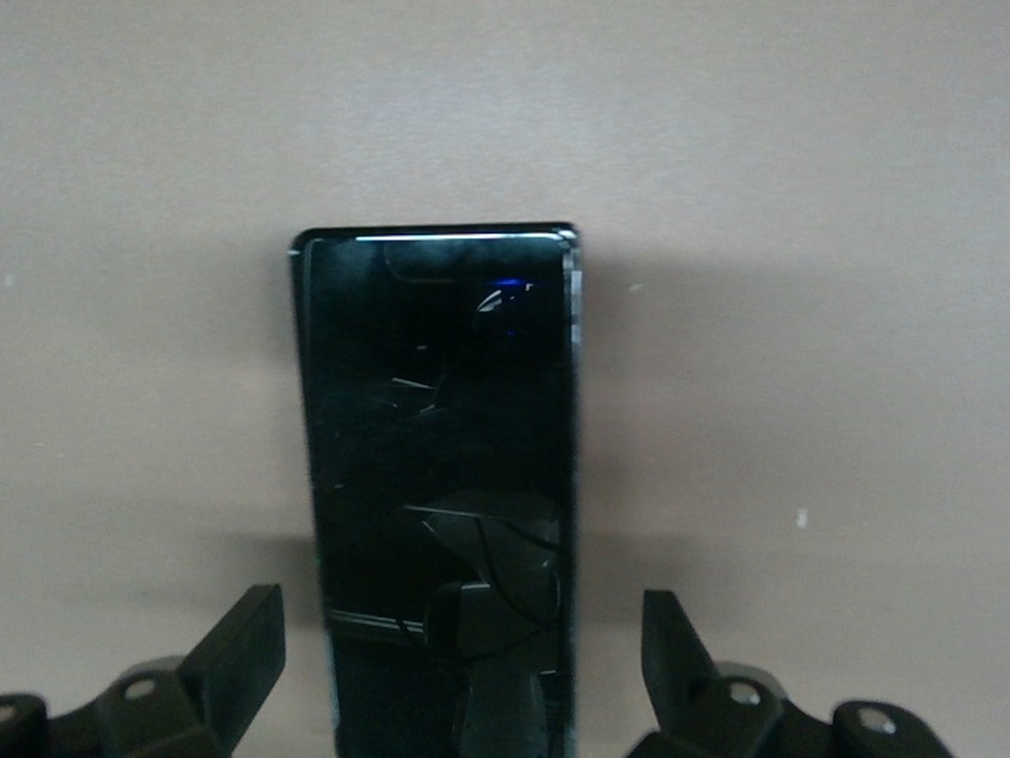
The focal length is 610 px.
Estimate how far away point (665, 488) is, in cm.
17.2
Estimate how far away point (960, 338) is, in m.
0.162
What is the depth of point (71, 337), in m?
0.165
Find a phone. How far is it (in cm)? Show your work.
Position in the image: (439, 330)
Edges: (313, 490), (575, 490)
Size in pixels = 575 − 313 = 262 px
Real size ≈ 6.6 cm
Distance = focal length × real size / size in pixels = 610 × 6.6 / 262 = 15.4 cm
